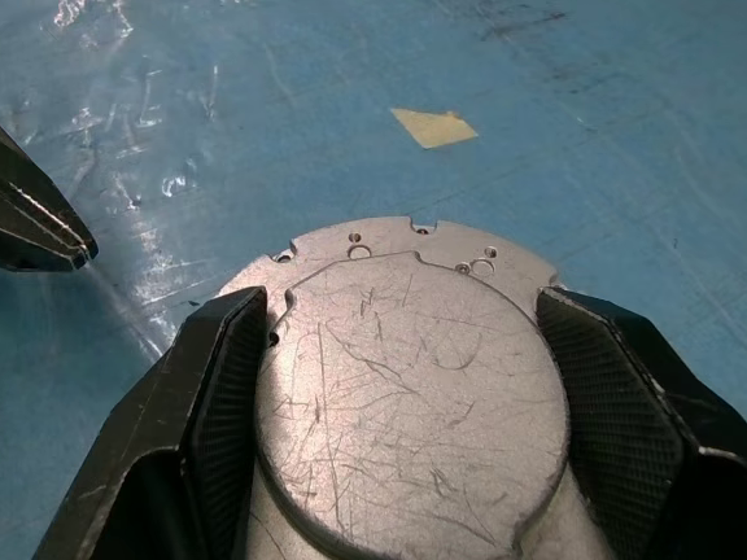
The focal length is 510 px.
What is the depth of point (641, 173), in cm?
19.3
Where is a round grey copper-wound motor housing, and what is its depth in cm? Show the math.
Position in the image: (414, 410)
Opposite edges: (257, 409), (561, 382)
Size in pixels = sqrt((561 - 257)**2 + (409 - 382)**2) = 305 px
Physical size ~ 5.1 cm
Depth = focal length * physical size / size in pixels = 510 * 5.1 / 305 = 8.5 cm
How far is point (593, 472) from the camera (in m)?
0.08
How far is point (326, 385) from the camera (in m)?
0.09
